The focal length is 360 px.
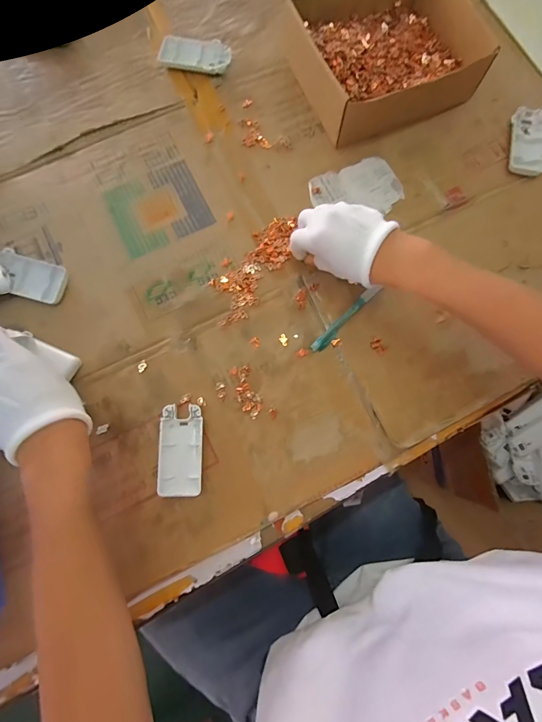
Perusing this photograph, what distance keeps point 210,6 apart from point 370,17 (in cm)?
22.4

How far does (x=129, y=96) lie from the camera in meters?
0.487

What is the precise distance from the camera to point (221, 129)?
18.77 inches

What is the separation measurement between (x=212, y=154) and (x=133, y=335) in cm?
25.7

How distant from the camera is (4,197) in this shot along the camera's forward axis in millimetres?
455

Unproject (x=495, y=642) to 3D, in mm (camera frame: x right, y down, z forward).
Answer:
(161, 202, 260)

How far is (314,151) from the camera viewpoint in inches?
18.82

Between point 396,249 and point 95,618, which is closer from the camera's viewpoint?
point 95,618

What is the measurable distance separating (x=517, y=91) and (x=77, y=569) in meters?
0.759

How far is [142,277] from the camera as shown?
1.414 feet

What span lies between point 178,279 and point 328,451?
0.266 metres

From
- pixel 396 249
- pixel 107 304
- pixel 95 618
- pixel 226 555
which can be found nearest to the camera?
pixel 95 618

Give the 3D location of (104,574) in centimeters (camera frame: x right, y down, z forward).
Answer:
(-13.7, 17.7, 29.9)

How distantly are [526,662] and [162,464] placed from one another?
0.328 m

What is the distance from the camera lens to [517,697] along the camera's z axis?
8.24 inches

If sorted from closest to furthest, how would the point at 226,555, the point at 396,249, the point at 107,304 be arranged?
the point at 396,249
the point at 226,555
the point at 107,304

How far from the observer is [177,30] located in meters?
0.503

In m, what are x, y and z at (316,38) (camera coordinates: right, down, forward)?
(0.057, -0.405, 0.454)

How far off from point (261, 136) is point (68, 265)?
296mm

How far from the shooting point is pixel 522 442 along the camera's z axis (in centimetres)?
62.8

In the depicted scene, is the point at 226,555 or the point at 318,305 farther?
the point at 318,305

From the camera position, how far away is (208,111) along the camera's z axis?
1.575ft

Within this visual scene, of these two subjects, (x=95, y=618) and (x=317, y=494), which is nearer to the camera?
(x=95, y=618)
